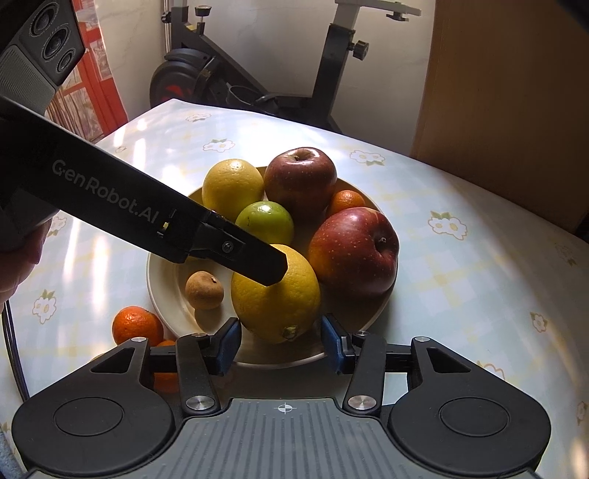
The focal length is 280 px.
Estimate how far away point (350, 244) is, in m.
0.162
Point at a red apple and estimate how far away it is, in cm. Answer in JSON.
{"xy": [354, 248], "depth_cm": 16.1}
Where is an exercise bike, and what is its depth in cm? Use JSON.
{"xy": [197, 72], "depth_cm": 78.0}
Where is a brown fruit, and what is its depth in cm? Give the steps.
Position in the image: (203, 290)
Edge pixels: (184, 290), (223, 290)
Size in the image = 223 - 184 = 39 px
True size ≈ 2.8 cm
Depth = focal length × true size / size in the image = 280 × 2.8 / 39 = 20.1 cm
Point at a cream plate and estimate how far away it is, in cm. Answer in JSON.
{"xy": [166, 278], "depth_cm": 21.0}
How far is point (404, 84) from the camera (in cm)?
77.3
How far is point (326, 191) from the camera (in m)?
0.222
